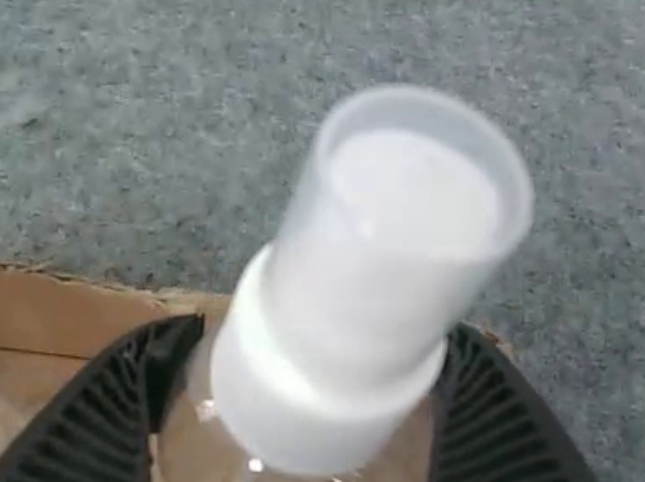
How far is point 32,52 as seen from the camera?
1.066 ft

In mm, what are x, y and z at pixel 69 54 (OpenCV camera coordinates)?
(-110, -81, 326)

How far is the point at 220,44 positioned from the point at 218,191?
0.077 m

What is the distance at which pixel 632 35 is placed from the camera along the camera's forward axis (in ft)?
1.174

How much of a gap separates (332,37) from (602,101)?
0.418ft

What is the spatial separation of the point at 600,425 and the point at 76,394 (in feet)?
0.717

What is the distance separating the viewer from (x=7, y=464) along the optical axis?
89 mm

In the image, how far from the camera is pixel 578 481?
0.290ft

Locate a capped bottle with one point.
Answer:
(396, 210)

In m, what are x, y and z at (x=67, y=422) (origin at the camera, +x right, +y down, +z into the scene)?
(-0.032, 0.023, 0.097)

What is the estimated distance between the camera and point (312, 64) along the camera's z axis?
1.098 ft

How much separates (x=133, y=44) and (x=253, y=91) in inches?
2.27

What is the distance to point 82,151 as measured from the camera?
0.306 meters

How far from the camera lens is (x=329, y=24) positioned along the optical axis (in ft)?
1.133

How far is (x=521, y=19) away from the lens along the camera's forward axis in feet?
1.168
